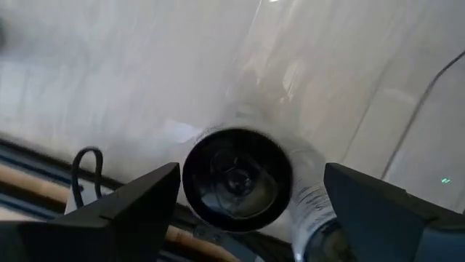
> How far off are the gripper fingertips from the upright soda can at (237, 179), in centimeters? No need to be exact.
1
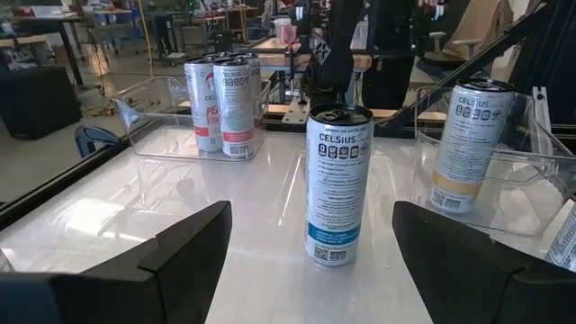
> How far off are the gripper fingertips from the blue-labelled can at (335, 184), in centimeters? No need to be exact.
15
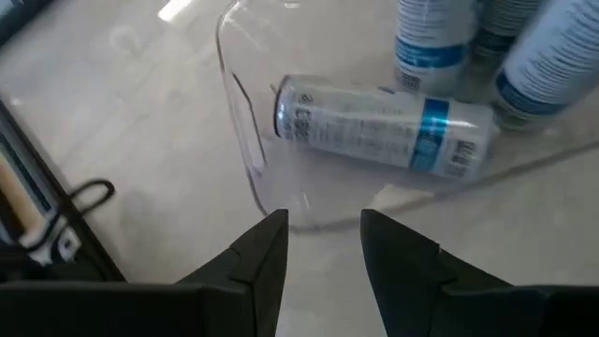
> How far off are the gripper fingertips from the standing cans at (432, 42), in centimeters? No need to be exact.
16
